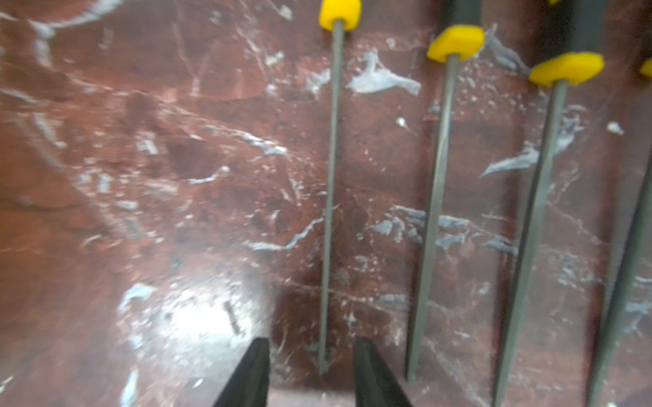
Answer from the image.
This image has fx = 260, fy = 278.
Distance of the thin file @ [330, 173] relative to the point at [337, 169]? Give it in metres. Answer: 0.003
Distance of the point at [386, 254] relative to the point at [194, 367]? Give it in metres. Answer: 0.089
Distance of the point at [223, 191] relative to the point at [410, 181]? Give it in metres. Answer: 0.071
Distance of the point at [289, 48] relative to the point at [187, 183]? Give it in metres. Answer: 0.062
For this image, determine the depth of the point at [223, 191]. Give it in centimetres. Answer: 10.0
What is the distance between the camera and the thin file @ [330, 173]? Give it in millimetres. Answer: 99
